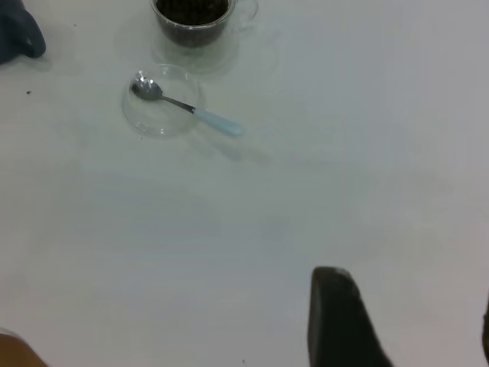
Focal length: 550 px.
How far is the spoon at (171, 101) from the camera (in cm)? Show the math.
Physical span ≈ 12.5 cm
Endpoints: (133, 80), (235, 137)
Apparent span = √((235 - 133)² + (137 - 80)²) = 117 px
Distance from the camera = focal length × physical span / apparent span = 550 × 12.5 / 117 = 58.8 cm
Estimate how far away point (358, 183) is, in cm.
52.4
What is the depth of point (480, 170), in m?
0.537
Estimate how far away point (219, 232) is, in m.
0.493
